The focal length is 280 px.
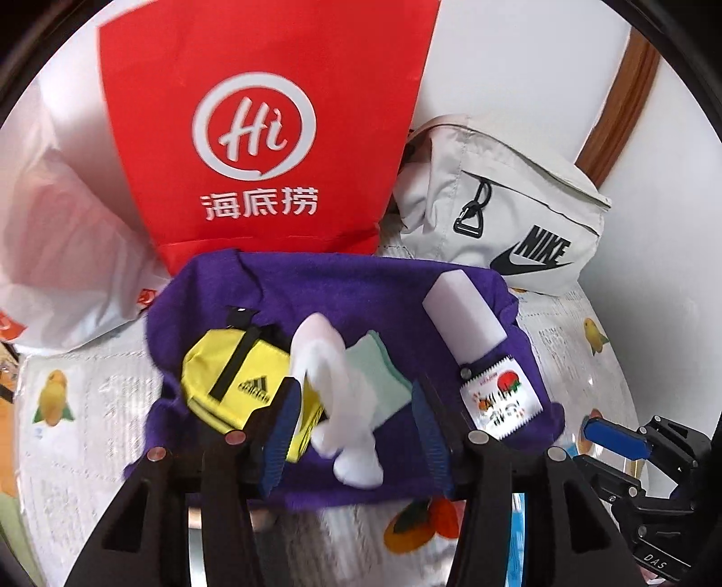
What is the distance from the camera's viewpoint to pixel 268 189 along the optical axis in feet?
0.63

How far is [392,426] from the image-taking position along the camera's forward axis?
214 mm

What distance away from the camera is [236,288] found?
0.785 feet

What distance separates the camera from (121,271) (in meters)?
0.19

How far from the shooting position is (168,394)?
164 millimetres

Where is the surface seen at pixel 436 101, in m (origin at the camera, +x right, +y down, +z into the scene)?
(0.101, -0.268, 0.264)

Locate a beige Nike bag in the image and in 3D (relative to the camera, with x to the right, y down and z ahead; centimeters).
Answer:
[510, 216], at (16.5, -10.4, 25.2)

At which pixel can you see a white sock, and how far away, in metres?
(334, 375), 0.154 metres

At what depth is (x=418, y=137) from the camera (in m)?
0.26

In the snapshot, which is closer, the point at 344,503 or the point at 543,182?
the point at 344,503

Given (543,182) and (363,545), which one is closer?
(363,545)

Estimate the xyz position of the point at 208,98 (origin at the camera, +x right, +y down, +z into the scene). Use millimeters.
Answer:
(-93, -136, 116)

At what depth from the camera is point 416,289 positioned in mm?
285

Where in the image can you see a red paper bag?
(270, 135)

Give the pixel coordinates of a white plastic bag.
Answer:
[59, 252]

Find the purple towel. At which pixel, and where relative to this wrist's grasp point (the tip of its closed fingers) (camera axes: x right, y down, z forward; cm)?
(342,289), offset (-1.3, -5.9, 14.3)

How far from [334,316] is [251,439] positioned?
0.19m

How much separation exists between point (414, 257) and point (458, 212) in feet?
0.25

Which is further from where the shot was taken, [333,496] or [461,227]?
[461,227]

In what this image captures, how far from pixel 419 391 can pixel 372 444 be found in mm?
79

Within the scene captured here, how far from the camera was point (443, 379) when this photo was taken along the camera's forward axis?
9.64 inches
